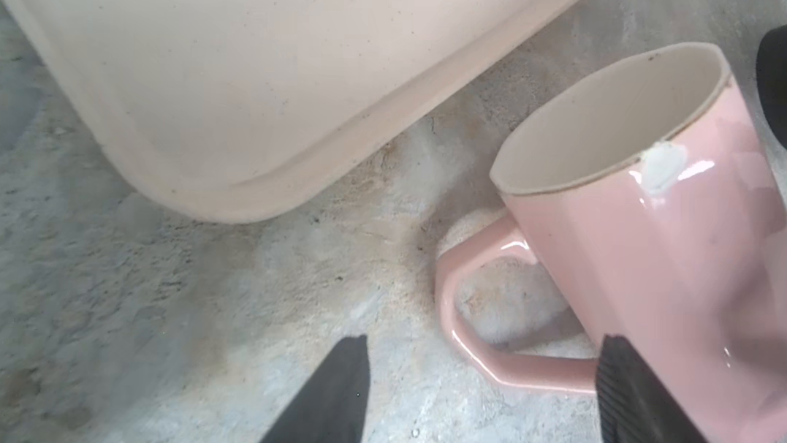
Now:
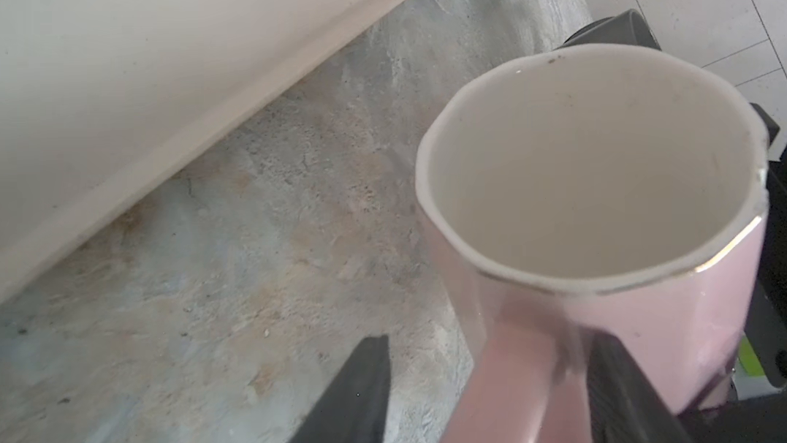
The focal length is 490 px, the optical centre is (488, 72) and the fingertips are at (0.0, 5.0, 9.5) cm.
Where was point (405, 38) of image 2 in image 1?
out of view
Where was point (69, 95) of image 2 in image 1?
[355, 38]
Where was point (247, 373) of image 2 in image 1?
[464, 292]
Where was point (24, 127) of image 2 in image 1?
[325, 63]
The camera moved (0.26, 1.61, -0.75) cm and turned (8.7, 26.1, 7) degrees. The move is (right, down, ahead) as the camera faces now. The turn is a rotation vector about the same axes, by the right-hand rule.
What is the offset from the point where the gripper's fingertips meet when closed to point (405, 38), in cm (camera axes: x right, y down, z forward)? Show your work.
Same point in image 1: out of view, so can't triangulate
Depth: about 26.8 cm
Right of the camera = (x - centre x) * depth / focal length = (405 - 488) * 26.8 / 490 = -4.5 cm
Down from the camera = (y - centre y) * depth / focal length = (38 - 72) * 26.8 / 490 = -1.9 cm
From the fingertips = (right, down, depth) - fingertips = (-4.5, -1.9, 26.8) - (0.0, 5.0, 9.5) = (-4.5, -6.9, 17.3) cm
Is that point where the fingertips would close? no
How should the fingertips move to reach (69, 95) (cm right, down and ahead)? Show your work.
Same point in image 1: (355, 38)
Lens distortion: small, but non-square pixels can throw off triangulation
Depth: about 13.4 cm
Right of the camera = (x - centre x) * depth / focal length = (69 - 488) * 13.4 / 490 = -11.5 cm
Down from the camera = (y - centre y) * depth / focal length = (95 - 72) * 13.4 / 490 = 0.6 cm
From the fingertips = (right, down, depth) - fingertips = (-11.5, 0.6, 13.4) - (0.0, 5.0, 9.5) = (-11.5, -4.4, 3.9) cm
Is that point where the fingertips would close? no
